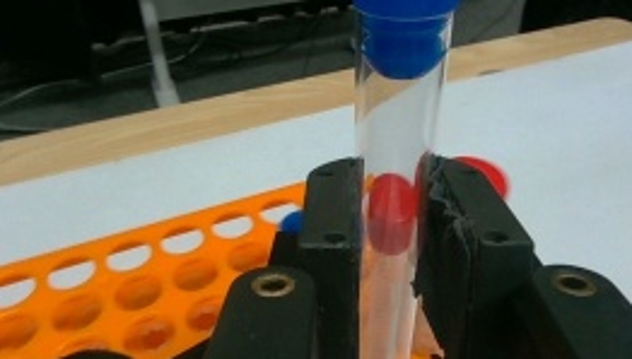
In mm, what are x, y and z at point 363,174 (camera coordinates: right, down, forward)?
(7, -1, 80)

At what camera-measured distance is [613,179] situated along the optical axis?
33.7 centimetres

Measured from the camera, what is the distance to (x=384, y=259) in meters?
0.087

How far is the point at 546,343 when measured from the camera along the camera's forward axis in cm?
6.3

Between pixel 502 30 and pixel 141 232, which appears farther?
pixel 502 30

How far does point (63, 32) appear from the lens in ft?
4.929

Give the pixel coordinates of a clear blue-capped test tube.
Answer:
(404, 138)

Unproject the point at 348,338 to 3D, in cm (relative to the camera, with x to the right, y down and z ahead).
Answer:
(0.5, 2.5, 8.2)

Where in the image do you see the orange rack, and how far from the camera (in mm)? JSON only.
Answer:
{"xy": [75, 307], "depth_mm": 204}

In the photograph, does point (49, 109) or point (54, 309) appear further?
point (49, 109)

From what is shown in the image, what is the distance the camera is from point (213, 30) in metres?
2.129

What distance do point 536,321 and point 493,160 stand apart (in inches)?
12.04

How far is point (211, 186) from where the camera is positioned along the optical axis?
33.8 cm

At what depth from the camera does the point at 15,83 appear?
1.815 meters

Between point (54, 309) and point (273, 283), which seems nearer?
point (273, 283)

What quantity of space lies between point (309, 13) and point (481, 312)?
2.296 m

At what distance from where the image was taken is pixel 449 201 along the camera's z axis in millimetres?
84

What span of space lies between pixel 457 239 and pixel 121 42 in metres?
2.164
